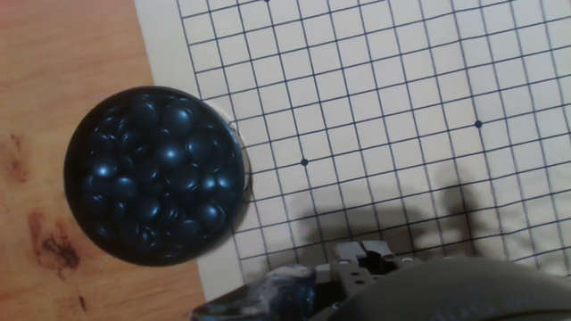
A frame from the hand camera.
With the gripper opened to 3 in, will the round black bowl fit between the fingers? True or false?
false
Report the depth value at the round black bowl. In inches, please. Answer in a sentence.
Measured from the camera, the round black bowl is 11.7 in away.
